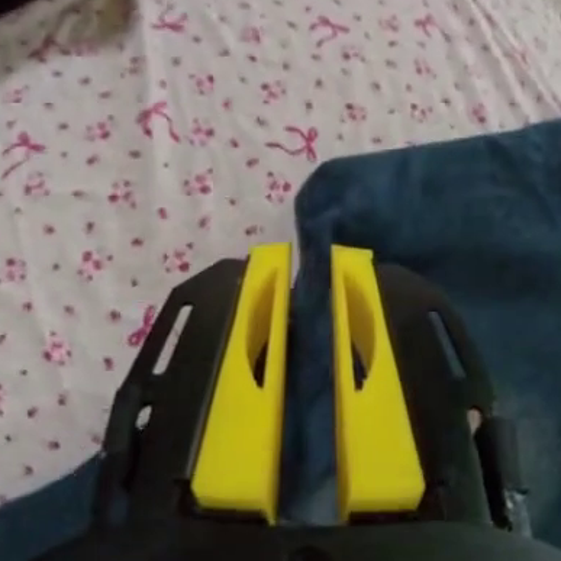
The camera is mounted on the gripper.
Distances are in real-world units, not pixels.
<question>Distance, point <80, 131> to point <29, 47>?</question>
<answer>10.0cm.</answer>
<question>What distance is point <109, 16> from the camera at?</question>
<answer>26.0cm.</answer>
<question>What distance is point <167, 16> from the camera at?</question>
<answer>26.6cm.</answer>
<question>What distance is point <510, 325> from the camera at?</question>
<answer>22.8cm.</answer>
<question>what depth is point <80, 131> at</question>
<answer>24.2cm.</answer>
